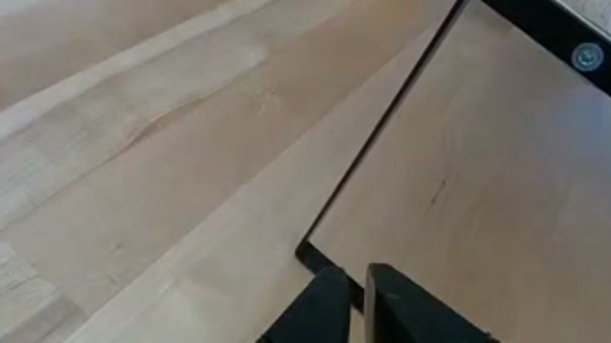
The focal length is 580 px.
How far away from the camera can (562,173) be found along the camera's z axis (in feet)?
1.206

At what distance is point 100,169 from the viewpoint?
24.2 centimetres

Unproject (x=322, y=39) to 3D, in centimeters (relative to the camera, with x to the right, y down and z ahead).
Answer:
(1.0, -8.1, 36.0)

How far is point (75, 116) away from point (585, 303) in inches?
10.66

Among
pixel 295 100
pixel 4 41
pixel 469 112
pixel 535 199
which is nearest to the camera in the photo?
pixel 4 41

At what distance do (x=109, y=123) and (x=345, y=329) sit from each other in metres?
0.209

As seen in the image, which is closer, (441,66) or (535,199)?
(535,199)

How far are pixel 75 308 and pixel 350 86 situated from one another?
20.4 cm

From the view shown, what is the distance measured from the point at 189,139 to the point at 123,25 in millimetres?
80

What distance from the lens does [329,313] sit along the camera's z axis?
0.081 metres

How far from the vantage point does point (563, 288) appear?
302 mm

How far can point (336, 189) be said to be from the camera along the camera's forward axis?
0.285 metres

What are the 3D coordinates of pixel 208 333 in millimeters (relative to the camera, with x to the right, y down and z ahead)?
(-37, 61, 214)

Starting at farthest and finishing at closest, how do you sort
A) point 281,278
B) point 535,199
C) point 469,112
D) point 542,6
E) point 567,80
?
1. point 567,80
2. point 469,112
3. point 535,199
4. point 281,278
5. point 542,6

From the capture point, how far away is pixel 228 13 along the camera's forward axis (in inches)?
13.48

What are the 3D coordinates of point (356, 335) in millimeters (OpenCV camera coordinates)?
(21, 68, 237)

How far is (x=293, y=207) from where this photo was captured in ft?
0.883

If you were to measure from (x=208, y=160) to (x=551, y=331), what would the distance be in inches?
7.33

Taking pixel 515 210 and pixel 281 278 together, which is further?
pixel 515 210

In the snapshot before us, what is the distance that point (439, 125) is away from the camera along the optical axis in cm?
35.0

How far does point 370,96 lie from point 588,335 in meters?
0.174

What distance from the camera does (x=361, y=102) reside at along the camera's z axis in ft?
1.103

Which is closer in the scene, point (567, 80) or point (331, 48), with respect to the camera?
point (331, 48)
